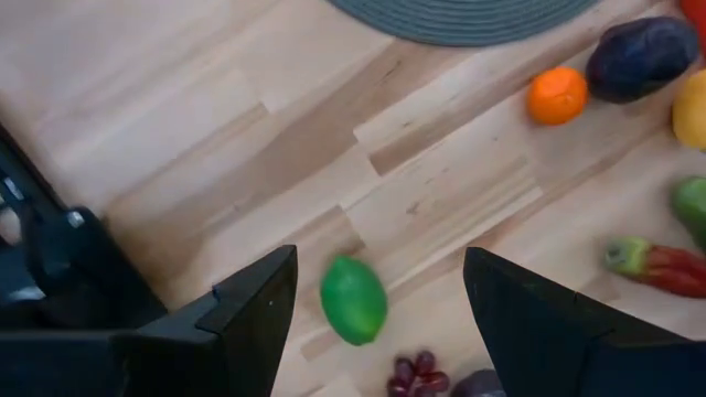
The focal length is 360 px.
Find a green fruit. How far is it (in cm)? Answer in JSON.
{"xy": [354, 298], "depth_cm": 26.3}
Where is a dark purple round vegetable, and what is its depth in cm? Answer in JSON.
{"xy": [645, 53], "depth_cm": 24.2}
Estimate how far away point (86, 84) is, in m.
0.27
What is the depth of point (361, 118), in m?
0.28
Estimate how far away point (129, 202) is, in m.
0.28
